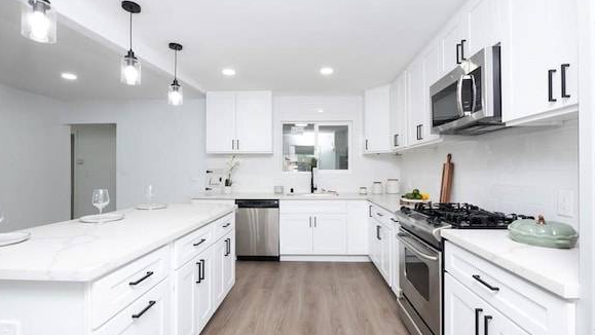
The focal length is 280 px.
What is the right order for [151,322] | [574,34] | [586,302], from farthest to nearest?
[151,322]
[574,34]
[586,302]

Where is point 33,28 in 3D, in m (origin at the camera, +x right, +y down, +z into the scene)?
(-1.20, -0.63, 1.31)

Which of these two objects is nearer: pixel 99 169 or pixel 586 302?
pixel 586 302

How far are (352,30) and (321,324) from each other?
2422 millimetres

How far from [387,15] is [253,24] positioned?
1029mm

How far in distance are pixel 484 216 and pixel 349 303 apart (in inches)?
59.6

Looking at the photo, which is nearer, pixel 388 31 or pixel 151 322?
pixel 151 322

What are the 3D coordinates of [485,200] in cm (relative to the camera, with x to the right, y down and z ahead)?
(145, 26, 219)

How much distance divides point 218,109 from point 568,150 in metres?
3.82

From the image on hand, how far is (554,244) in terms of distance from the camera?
118 cm

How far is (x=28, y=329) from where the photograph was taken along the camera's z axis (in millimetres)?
1002

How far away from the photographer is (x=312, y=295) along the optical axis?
9.26ft

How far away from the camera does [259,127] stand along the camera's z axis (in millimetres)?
4161

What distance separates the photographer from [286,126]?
182 inches

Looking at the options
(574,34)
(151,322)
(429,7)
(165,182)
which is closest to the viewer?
(574,34)

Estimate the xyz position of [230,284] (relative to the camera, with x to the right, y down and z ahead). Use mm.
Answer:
(-654, 1143, 2759)

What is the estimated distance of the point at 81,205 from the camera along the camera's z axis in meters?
6.28

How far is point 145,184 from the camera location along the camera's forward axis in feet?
15.3

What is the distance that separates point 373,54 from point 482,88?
1.45 m

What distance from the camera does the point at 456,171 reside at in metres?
2.65

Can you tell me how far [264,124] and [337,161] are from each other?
1309 millimetres

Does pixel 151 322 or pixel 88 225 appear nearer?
pixel 151 322

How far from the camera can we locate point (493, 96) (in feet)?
5.12
